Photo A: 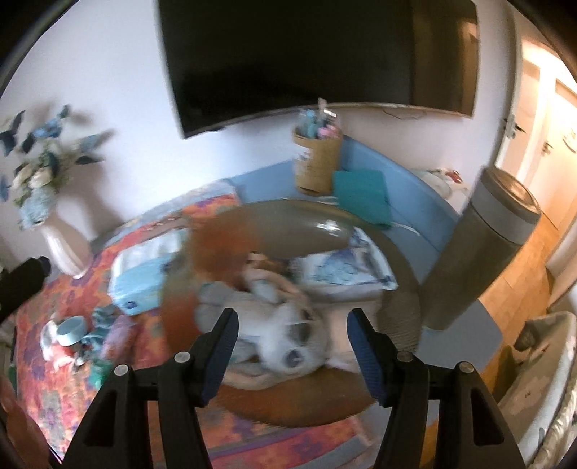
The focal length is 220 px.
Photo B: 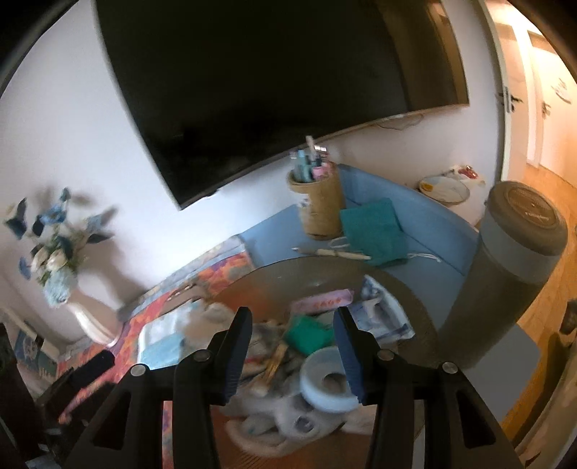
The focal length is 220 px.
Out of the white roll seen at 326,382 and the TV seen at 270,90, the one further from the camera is the TV.
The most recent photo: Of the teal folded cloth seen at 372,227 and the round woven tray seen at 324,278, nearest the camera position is the round woven tray.
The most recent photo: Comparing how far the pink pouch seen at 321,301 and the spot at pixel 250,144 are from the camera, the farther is the spot at pixel 250,144.
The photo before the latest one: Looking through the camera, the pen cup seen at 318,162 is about 36.5 cm away.
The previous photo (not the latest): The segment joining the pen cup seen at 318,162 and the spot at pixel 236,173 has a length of 22.0 cm.
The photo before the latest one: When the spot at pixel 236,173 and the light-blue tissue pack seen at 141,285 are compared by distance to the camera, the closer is the light-blue tissue pack seen at 141,285.
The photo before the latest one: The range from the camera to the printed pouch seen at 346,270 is 24.5 cm.
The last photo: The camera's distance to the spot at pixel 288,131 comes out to 33.4 cm.
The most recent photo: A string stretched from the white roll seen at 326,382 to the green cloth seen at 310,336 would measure 6.0 cm.
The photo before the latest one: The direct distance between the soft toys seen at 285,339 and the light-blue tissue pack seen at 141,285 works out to 19.8 cm.
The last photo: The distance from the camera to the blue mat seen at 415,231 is 33.7 cm.
